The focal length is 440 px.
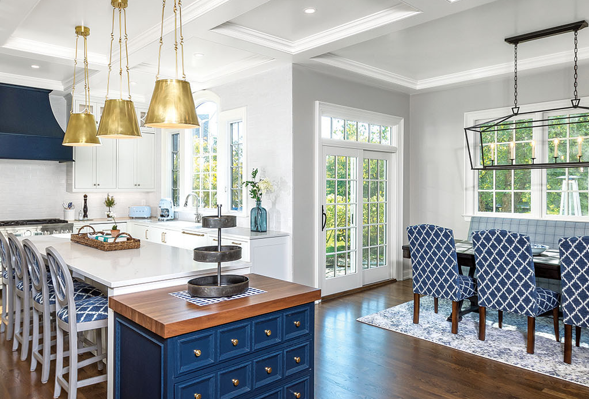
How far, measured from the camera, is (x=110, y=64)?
4813mm

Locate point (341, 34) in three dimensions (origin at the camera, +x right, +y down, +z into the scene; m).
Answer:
(0.44, -1.56, 4.19)

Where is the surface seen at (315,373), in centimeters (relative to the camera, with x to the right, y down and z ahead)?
(15, 130, 339)

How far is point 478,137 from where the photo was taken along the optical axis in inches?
236

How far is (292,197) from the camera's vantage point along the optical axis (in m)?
5.02

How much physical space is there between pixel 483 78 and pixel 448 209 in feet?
5.90

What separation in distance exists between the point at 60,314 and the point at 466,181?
5.15m

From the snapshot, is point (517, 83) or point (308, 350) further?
point (517, 83)

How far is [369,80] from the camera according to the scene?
5.78m

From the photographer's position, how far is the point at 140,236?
6601 millimetres

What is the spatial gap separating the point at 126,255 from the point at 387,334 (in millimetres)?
2479

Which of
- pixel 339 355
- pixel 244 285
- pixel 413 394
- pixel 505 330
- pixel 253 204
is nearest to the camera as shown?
pixel 244 285

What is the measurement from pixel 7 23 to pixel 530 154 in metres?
5.65

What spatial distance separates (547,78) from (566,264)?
2.86 meters

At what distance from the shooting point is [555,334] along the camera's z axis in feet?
13.8

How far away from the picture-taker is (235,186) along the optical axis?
5799 millimetres

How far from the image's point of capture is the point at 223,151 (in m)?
5.93

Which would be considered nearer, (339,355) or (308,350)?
(308,350)

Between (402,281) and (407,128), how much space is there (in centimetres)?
225

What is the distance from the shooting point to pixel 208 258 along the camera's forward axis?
227cm

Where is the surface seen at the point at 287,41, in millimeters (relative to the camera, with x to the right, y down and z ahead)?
(-84, -1639, 4539)

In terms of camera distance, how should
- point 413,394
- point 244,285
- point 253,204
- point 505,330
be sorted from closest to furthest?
point 244,285 → point 413,394 → point 505,330 → point 253,204

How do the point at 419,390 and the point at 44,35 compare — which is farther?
the point at 44,35
